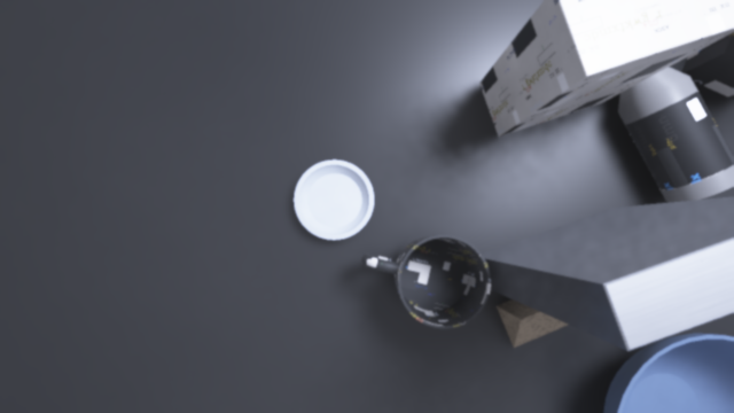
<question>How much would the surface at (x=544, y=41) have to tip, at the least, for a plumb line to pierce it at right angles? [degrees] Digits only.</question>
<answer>90</answer>
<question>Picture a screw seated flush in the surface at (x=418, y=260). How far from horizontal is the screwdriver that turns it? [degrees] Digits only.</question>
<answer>90</answer>
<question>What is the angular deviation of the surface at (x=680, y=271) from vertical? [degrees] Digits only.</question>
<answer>90</answer>
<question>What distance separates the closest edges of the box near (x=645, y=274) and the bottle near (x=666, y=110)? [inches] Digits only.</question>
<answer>1.4</answer>
